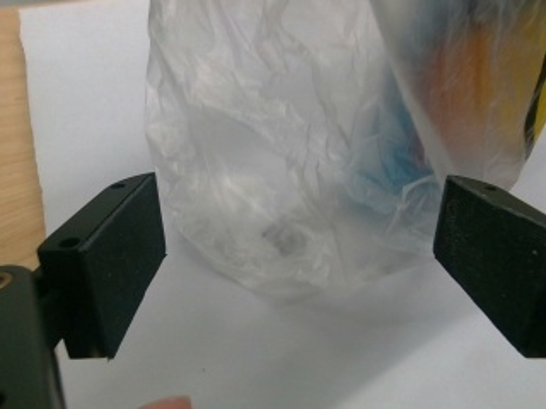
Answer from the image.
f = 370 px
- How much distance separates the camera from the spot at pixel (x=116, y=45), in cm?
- 34.1cm
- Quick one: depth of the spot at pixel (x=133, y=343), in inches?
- 6.6in
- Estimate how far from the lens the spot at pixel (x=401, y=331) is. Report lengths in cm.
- 17.6cm
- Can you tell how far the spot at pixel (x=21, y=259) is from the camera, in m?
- 0.207m
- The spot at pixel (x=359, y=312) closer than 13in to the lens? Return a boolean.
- true
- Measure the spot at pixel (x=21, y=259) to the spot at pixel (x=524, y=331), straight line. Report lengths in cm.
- 23.4cm
